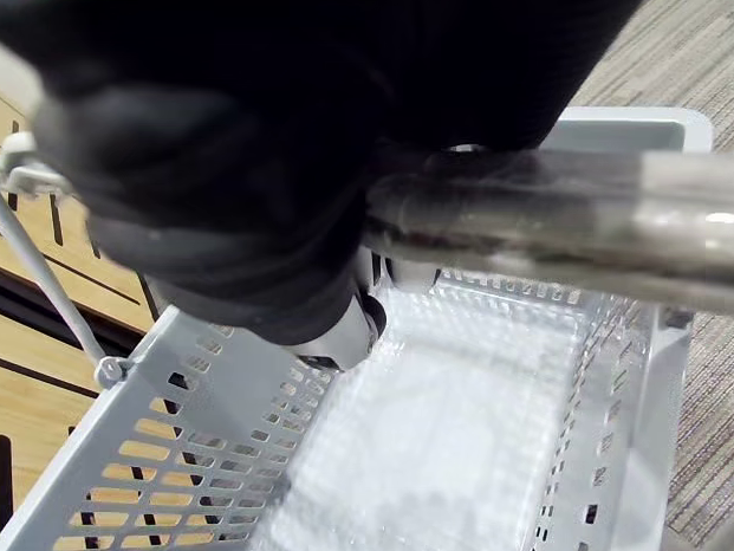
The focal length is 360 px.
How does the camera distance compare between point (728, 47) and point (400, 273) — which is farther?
point (728, 47)

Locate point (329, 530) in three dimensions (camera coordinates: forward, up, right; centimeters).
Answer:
(30.6, -22.6, -3.3)

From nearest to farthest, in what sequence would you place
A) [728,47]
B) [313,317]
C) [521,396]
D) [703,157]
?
[703,157] < [313,317] < [521,396] < [728,47]

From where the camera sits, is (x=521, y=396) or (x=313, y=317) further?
(x=521, y=396)

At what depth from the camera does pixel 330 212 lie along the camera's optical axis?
0.209 feet

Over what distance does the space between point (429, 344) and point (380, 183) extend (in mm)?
309

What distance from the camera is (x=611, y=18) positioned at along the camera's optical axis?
2.18 inches

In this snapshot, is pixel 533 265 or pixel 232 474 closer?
pixel 533 265

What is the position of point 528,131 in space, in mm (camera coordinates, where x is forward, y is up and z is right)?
(78, 30, 34)

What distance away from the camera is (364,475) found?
0.320 metres

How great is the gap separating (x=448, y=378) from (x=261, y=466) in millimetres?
187

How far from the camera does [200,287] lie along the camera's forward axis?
0.208ft

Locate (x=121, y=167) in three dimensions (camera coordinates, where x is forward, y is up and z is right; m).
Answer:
(0.045, 0.014, -0.031)

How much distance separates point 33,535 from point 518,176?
0.880 feet

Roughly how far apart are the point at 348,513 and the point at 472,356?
0.595 ft

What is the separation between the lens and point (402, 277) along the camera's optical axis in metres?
0.101

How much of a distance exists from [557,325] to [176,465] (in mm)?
326

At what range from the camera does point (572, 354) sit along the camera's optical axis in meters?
0.306

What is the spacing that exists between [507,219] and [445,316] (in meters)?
0.307

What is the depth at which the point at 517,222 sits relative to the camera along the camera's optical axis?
63 mm

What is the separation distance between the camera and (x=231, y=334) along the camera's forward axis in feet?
0.831

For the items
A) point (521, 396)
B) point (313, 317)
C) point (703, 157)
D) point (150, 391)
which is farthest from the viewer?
point (521, 396)

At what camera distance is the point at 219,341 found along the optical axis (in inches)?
9.76
